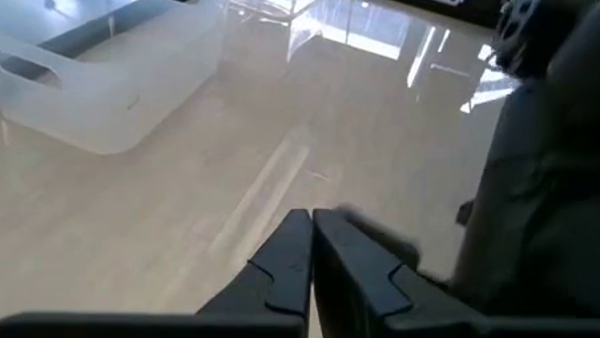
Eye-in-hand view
Say whether the point at (527,1) is located less than 400 mm from the camera that shot this.
A) No
B) Yes
B
Please tell me the depth of the point at (395,76) as seen from the camera.
A) 484 mm
B) 304 mm
A
Can you see whether the point at (79,242) or the point at (241,33) is farther from the camera?
A) the point at (79,242)
B) the point at (241,33)
B
Q: distance between the point at (241,33) and the point at (395,76)?
A) 116 mm
B) 184 mm
B
How far does the point at (234,185) lie from the point of view of this shot?
A) 311 mm
B) 990 mm
C) 554 mm
A
how far is the point at (285,282) from the point at (234,185) in real life
A) 513 mm
B) 1070 mm
C) 118 mm
D) 246 mm
D
Estimate the camera's range to the point at (135,200).
A) 152 mm
B) 281 mm
B
Checking: how far is the point at (527,1) from the point at (79,242)?
A) 1068 mm
B) 273 mm
C) 540 mm
D) 138 mm
B
